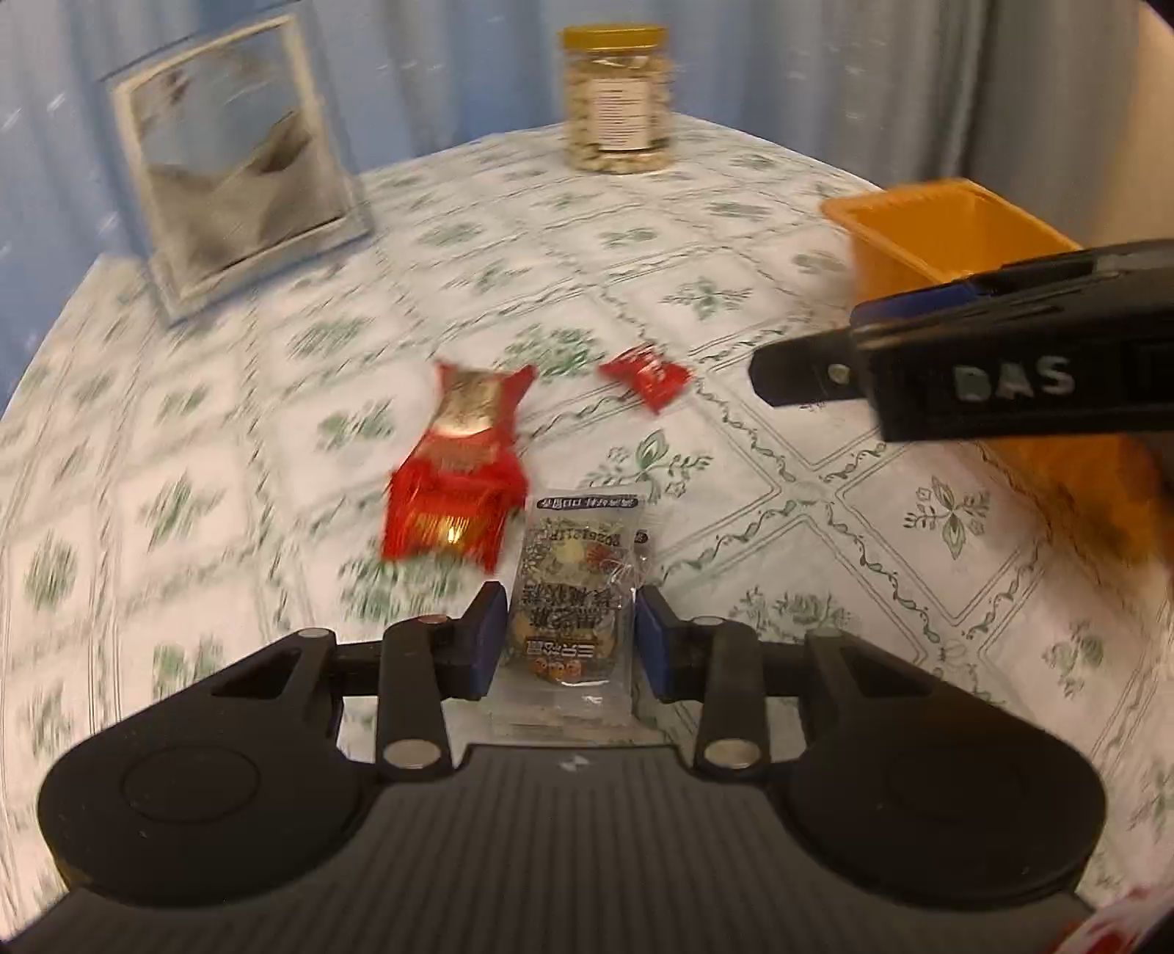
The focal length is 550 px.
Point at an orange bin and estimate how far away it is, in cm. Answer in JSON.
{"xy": [927, 233], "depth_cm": 28.0}
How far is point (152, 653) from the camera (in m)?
0.164
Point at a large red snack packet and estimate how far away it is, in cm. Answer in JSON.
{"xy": [454, 494], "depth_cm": 19.1}
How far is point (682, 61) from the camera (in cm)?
68.4
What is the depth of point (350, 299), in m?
0.314
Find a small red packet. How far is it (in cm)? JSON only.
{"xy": [642, 369], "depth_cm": 23.8}
